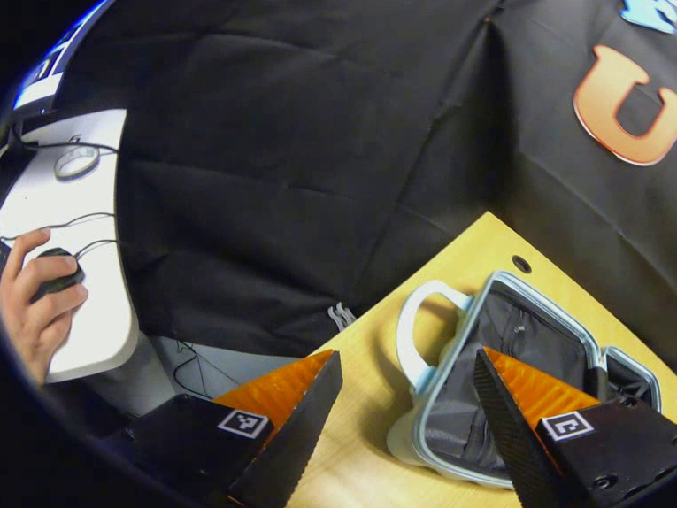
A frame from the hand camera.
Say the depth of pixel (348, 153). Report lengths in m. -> 0.603 metres
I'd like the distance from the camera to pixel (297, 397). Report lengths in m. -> 0.100 metres
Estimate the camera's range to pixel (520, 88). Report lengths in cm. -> 45.3 centimetres
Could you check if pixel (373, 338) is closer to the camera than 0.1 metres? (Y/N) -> N
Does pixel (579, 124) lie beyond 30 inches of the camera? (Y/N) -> N
